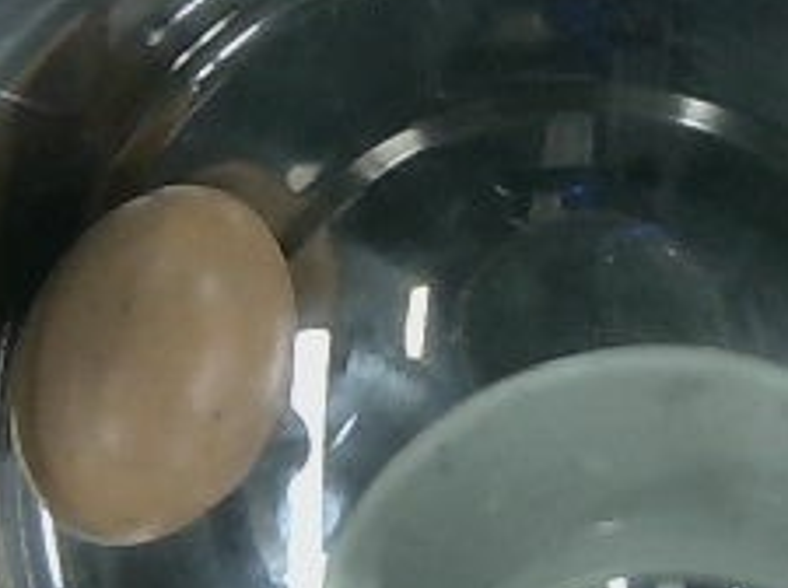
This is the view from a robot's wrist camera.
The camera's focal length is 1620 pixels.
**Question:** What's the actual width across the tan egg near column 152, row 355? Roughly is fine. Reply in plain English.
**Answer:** 41 millimetres

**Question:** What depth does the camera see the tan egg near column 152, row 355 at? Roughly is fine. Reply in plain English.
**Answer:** About 245 millimetres from the camera.

